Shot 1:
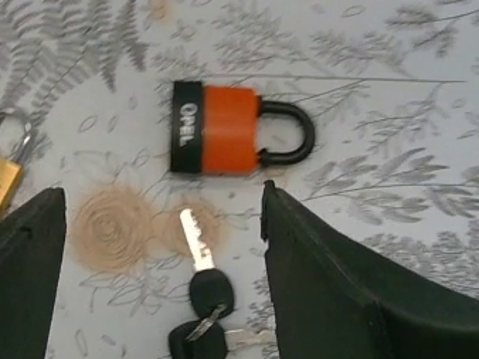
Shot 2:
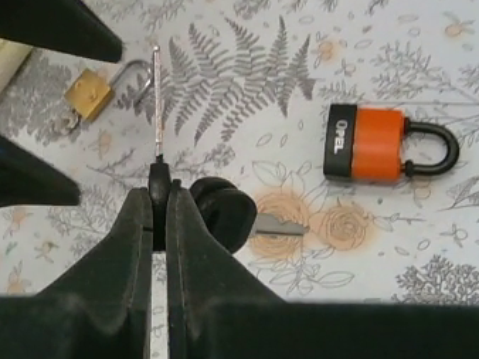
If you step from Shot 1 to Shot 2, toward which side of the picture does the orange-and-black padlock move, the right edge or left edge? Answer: right edge
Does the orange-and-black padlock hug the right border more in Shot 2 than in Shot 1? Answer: yes
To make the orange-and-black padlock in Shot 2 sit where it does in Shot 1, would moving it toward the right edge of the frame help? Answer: no
